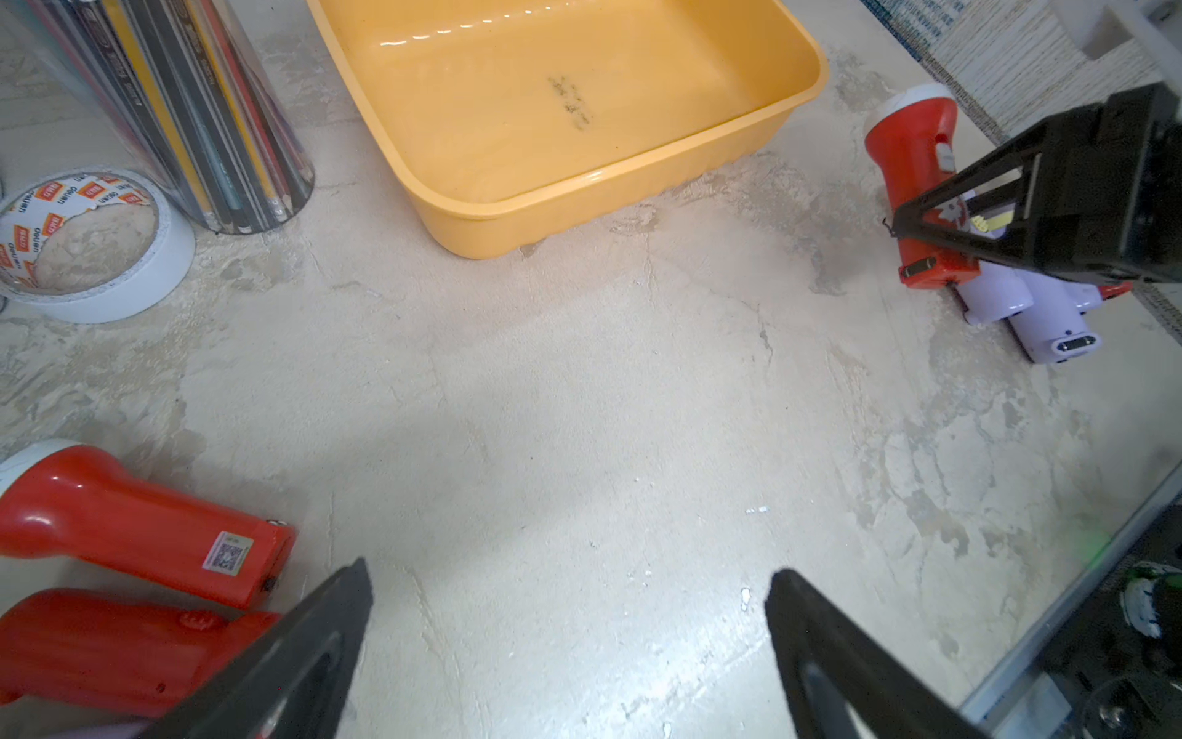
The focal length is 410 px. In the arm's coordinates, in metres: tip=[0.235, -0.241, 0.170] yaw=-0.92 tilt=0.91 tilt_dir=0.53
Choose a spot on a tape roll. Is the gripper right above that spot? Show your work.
Tape roll: at (125, 296)
Spot straight below the gripper: (532, 574)
Offset right in the image ≈ -0.242 m
Offset up in the image ≈ 0.136 m
Image right, in the arm's axes = (cos(yaw), sin(yaw)) = (cos(-0.92), sin(-0.92)) = (0.606, -0.796)
Image up, in the arm's axes = (-sin(yaw), cos(yaw)) = (0.796, 0.606)
Move = offset right × image right + offset up × image up = -0.242 × (0.606, -0.796) + 0.136 × (0.796, 0.606) = (-0.038, 0.275) m
New position = tip + move = (0.235, -0.241) + (-0.038, 0.275) = (0.197, 0.034) m
Length of the move = √((-0.038)² + 0.275²) = 0.278 m
Lined up (within 0.02 m)? 0.278 ≥ 0.02, so no
